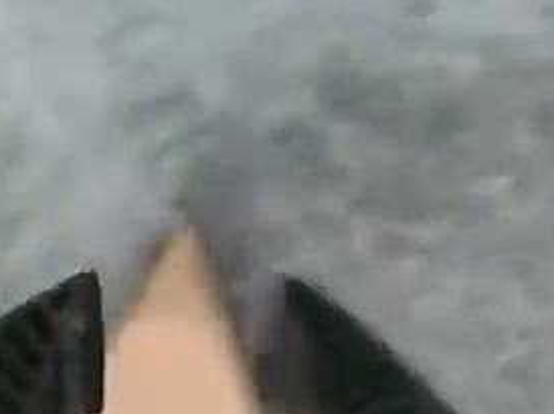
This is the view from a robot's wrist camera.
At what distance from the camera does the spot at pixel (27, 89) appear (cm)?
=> Somewhere near 11.8 centimeters.
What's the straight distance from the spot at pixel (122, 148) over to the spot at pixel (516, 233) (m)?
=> 0.056 meters or so.
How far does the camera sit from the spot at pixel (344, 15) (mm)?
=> Around 116 millimeters.
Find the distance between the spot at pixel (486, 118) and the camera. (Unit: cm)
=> 12.5 centimeters.
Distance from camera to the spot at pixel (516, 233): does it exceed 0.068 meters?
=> yes
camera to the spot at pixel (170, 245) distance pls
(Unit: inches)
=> 5.1 inches, roughly.
